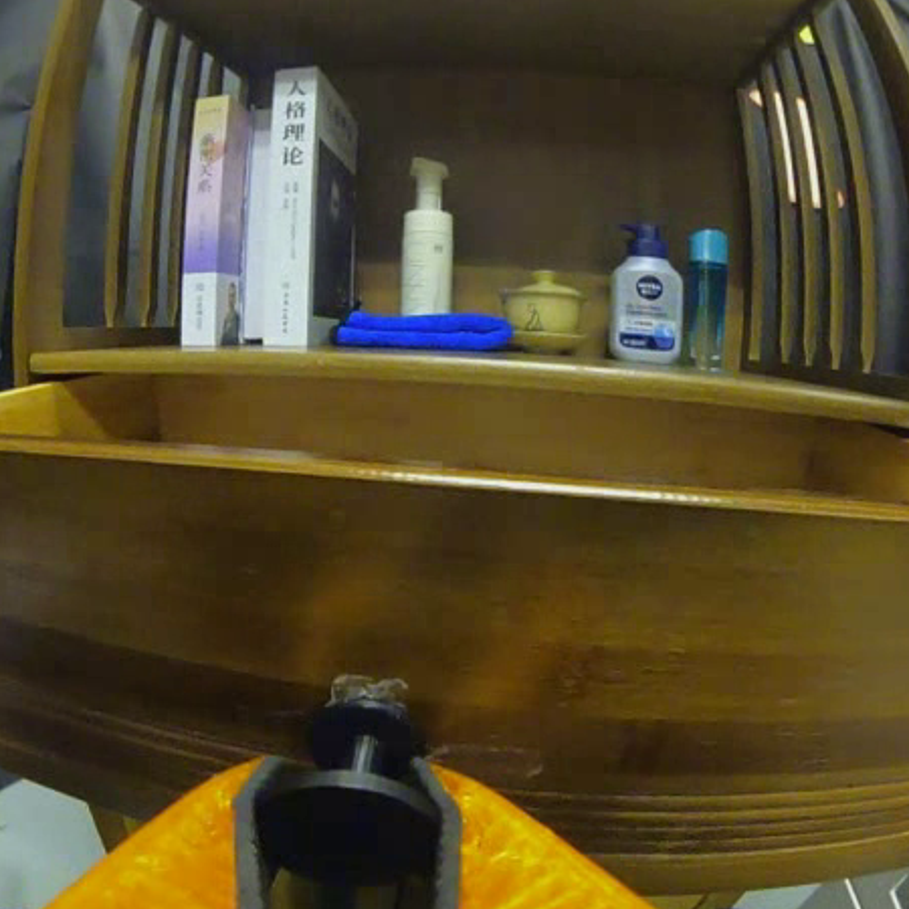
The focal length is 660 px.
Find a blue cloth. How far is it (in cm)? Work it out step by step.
Location: (423, 330)
Endpoints: (336, 331), (514, 334)
Apparent size = √((514 - 336)² + (334 - 331)²) = 178 px
Real size ≈ 13.8 cm
Distance from the camera = focal length · real size / apparent size = 660 · 13.8 / 178 = 51.2 cm
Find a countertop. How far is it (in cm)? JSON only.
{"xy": [768, 392], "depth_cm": 28.8}
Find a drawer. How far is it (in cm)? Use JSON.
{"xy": [469, 625], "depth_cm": 14.6}
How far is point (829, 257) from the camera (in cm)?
36.6
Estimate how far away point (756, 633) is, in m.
0.136
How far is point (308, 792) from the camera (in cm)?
11.4
